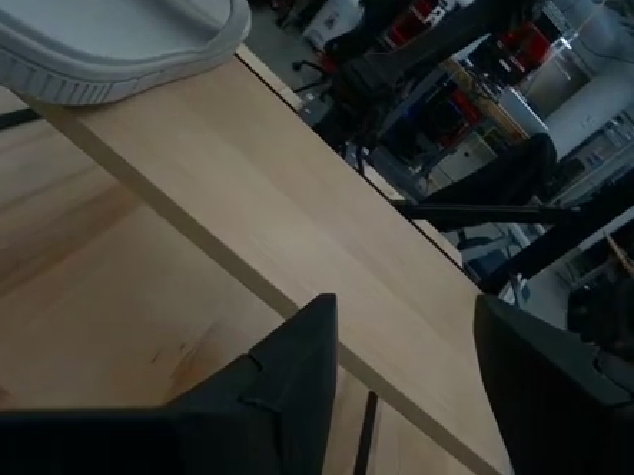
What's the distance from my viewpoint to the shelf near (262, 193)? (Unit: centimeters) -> 27.1 cm
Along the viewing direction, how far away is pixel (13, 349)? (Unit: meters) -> 0.280 m
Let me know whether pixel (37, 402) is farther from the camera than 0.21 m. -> yes
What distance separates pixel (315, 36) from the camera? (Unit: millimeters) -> 3413 mm
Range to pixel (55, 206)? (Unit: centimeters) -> 35.9 cm
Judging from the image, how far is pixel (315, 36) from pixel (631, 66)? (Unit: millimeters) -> 2578 mm
